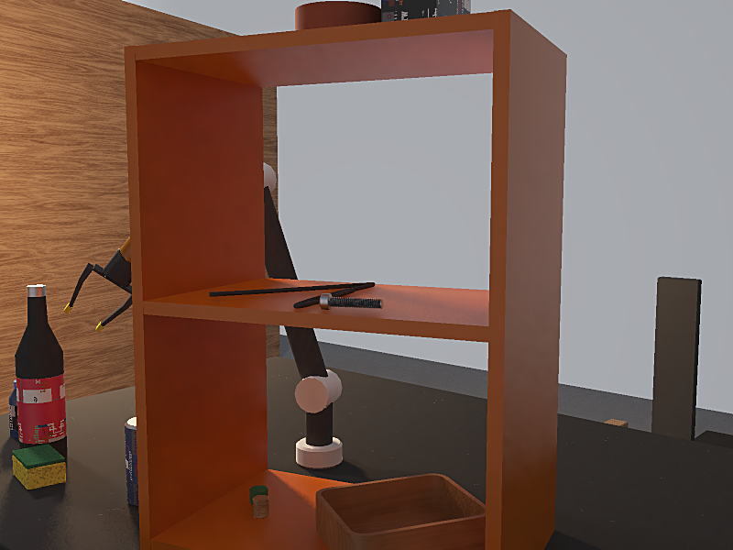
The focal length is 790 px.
Measured in 3D, the distance from the cylinder seen at (260,506) to pixel (250,331) is ten inches.
The distance separating the bolt seen at (348,302) and pixel (398,514) is roughly fourteen inches.
The segment joining pixel (453,507) and the tray seen at (400,511) has a length of three inches.
The tray seen at (400,511) has a depth from the camera of forty-three inches.
The camera sees the bolt seen at (348,302) at a depth of thirty-five inches.
Out of the bottle seen at (40,379) and the cylinder seen at (260,506), closest to the camera is the cylinder.
The range from the camera to pixel (61,433) is fifty-three inches.
